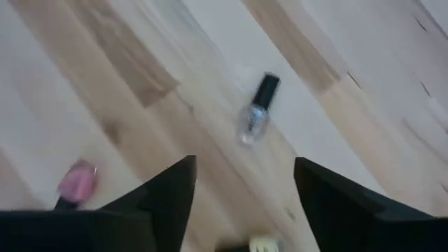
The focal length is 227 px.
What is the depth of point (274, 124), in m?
0.213
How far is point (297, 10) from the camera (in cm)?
21.6
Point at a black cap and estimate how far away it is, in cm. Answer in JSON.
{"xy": [267, 89], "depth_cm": 20.1}
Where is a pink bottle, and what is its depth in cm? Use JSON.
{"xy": [77, 183], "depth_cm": 19.7}
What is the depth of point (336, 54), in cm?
21.5
